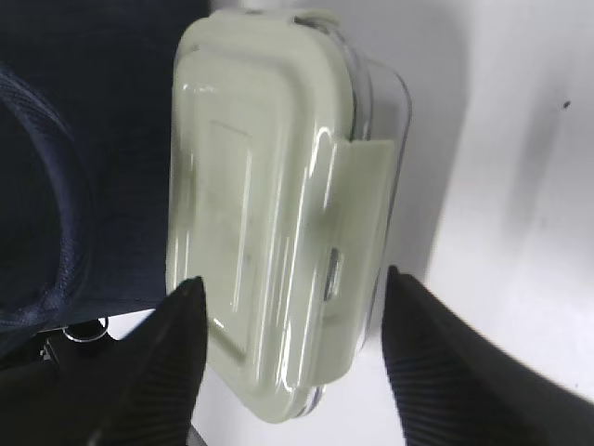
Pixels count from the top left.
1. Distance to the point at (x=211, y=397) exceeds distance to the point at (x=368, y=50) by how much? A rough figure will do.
15 cm
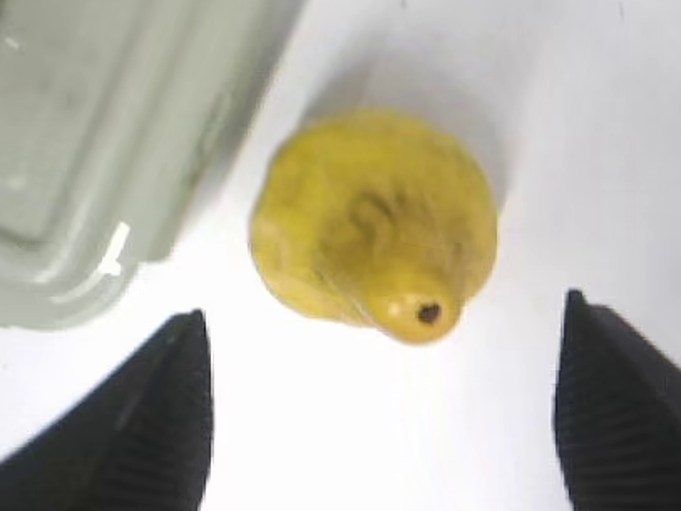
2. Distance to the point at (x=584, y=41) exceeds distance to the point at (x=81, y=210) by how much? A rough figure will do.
4 cm
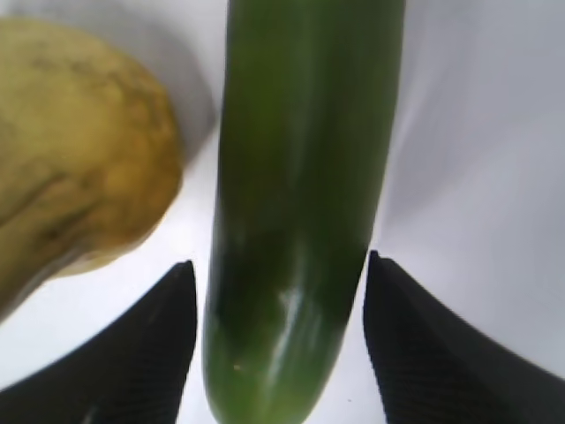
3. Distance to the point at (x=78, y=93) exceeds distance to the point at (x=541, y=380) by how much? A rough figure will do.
3 cm
